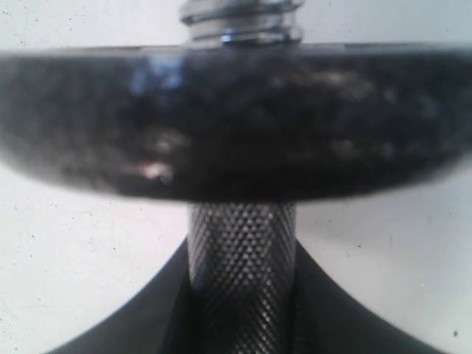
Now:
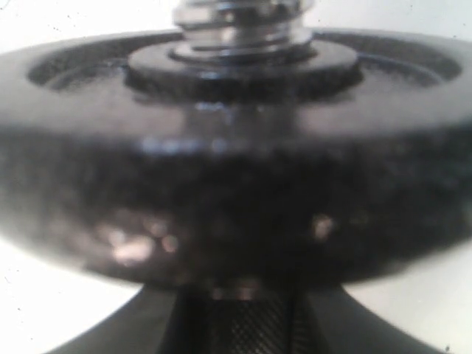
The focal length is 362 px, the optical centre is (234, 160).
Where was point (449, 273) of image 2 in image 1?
[456, 255]
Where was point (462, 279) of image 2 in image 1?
[470, 260]
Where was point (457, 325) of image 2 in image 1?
[467, 309]
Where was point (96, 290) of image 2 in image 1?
[80, 296]
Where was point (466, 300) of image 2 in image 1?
out of view
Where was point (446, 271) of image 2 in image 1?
[453, 252]
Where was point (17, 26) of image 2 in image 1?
out of view
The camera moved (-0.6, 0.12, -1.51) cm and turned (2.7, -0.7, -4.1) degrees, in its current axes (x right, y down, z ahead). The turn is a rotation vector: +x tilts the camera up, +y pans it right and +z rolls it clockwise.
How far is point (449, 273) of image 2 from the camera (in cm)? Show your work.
Match in image 1: (456, 255)
Lens distortion: small
With the camera's turn undone = (456, 255) rotated by (-2.7, 0.7, 4.1) degrees = (457, 291)
Disparity in y = 291 − 273 = 18 px
Pixels from centre = 291 − 160 = 131 px
Depth = (focal length × move down − pixels from centre × move ahead) ÷ disparity = (362 × 0.12 − 131 × (-1.51)) ÷ 18 = (43.44 − (-197.81)) ÷ 18 = 241.25 ÷ 18 = 13.4 cm
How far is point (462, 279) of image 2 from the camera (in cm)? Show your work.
Match in image 1: (470, 260)
Lens distortion: small
With the camera's turn undone = (470, 260) rotated by (-2.7, 0.7, 4.1) degrees = (472, 297)
Disparity in y = 297 − 279 = 18 px
Pixels from centre = 297 − 160 = 137 px
Depth = (focal length × move down − pixels from centre × move ahead) ÷ disparity = (362 × 0.12 − 137 × (-1.51)) ÷ 18 = (43.44 − (-206.87)) ÷ 18 = 250.31 ÷ 18 = 13.9 cm
